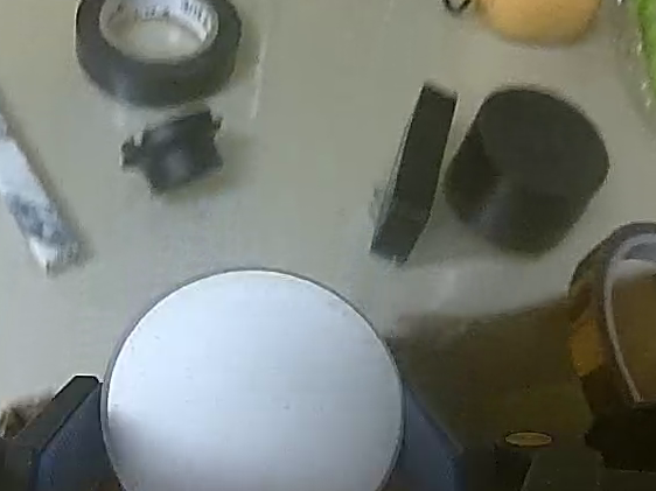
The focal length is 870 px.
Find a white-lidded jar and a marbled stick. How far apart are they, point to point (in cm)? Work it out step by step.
White-lidded jar: pixel (256, 404), depth ≈ 14.0 cm
Marbled stick: pixel (5, 159), depth ≈ 32.0 cm
Difference across the image ≈ 10.6 cm
Depth difference = 32.0 - 14.0 = 18.0 cm
Straight-line distance = √(difference across the image² + depth difference²) = √(10.6² + 18.0²) = 20.9 cm
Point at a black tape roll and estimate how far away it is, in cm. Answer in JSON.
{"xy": [159, 36], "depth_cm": 38.7}
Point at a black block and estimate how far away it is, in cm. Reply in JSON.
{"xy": [419, 170], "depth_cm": 31.1}
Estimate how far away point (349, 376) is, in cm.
14.3
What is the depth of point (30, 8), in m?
0.387
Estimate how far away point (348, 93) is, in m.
0.386
